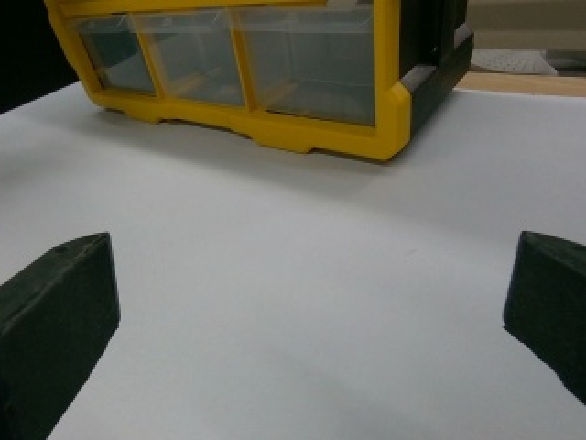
* **viewer distance to the spot at pixel (x=321, y=393):** 0.161 m
* **the spot at pixel (x=484, y=88) depth value:** 0.366 m
* **depth order the spot at pixel (x=97, y=329) vs the spot at pixel (x=238, y=345) - farther:** the spot at pixel (x=238, y=345)
* **camera-to-spot at pixel (x=583, y=340) distance:** 0.075 m
* **closer: the spot at pixel (x=511, y=43) or the spot at pixel (x=242, y=32):** the spot at pixel (x=242, y=32)
* **the spot at pixel (x=583, y=340) to the spot at pixel (x=321, y=393) straight line:** 0.107 m
